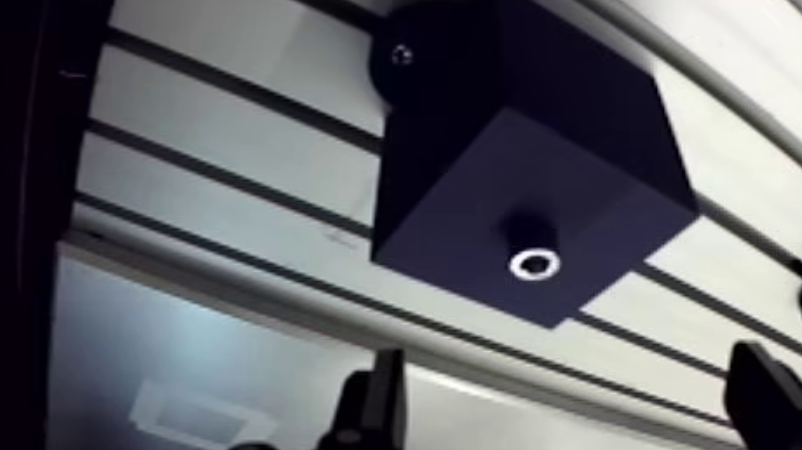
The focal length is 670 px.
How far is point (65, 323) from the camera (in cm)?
35.1
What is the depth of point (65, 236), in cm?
30.2
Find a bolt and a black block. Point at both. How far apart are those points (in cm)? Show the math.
Bolt: pixel (536, 264), depth ≈ 20.3 cm
Black block: pixel (518, 140), depth ≈ 17.2 cm
Offset across the image ≈ 3.3 cm
Depth offset = 20.3 − 17.2 = 3.1 cm
Straight-line distance = √(offset across the image² + depth offset²) = √(3.3² + 3.1²) = 4.5 cm
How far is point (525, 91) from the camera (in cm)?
17.4
